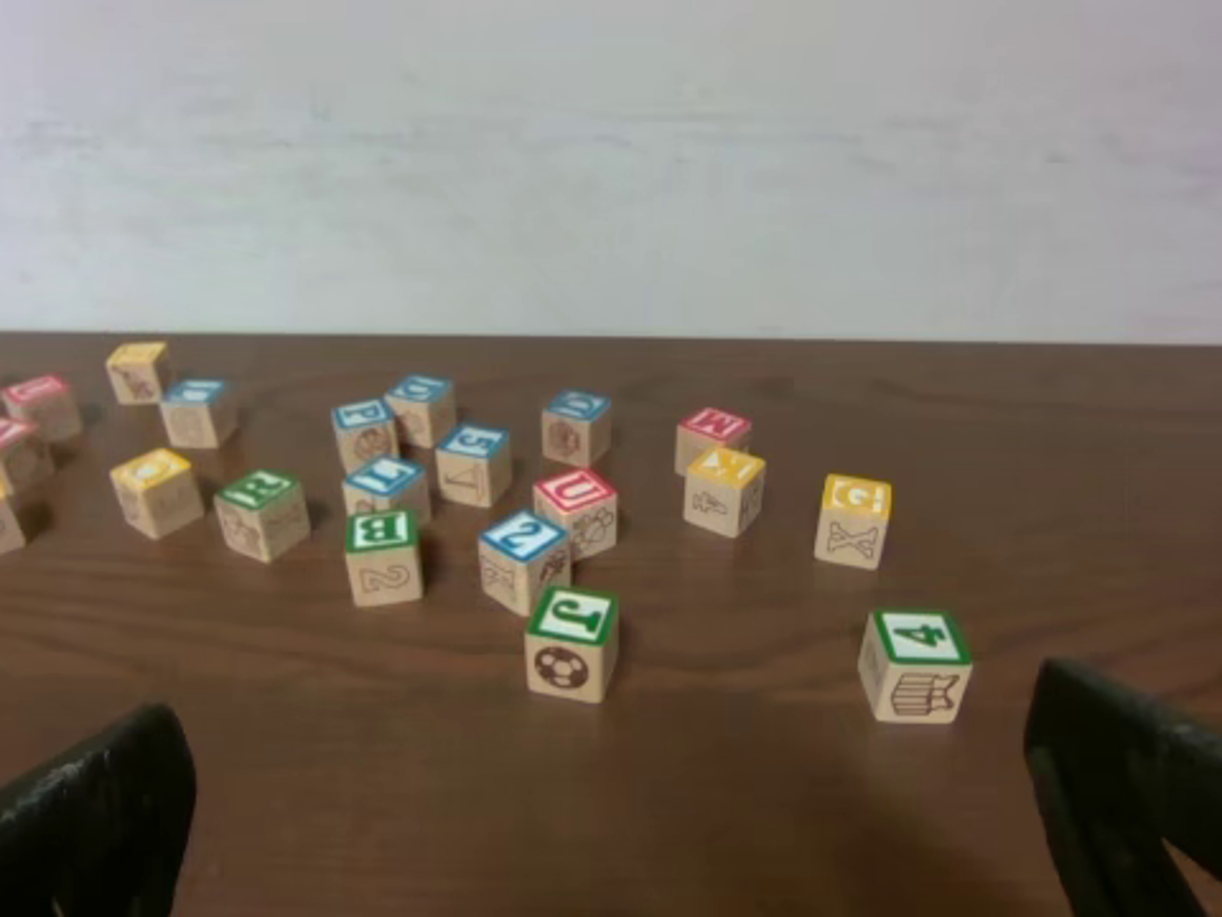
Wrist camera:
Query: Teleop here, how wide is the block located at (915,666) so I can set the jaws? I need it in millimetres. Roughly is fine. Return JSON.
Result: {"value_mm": 41}
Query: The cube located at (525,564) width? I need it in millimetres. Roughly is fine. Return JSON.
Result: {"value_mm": 39}
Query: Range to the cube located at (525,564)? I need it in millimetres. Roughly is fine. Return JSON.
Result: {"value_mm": 346}
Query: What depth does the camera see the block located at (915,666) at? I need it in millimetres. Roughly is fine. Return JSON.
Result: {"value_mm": 295}
